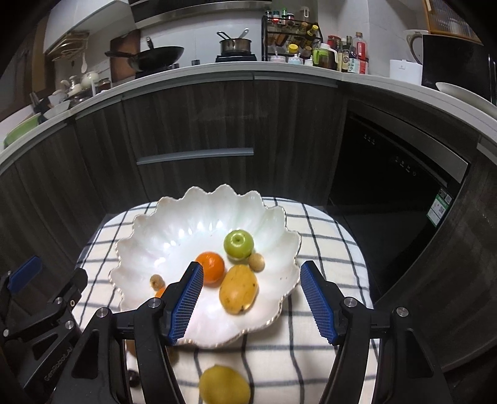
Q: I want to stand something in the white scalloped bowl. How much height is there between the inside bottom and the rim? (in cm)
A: 6.2 cm
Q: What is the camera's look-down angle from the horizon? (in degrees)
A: 38 degrees
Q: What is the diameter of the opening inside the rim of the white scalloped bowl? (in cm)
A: 26.8 cm
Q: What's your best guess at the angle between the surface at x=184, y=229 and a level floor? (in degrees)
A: 40 degrees
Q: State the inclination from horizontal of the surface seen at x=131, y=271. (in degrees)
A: 57 degrees
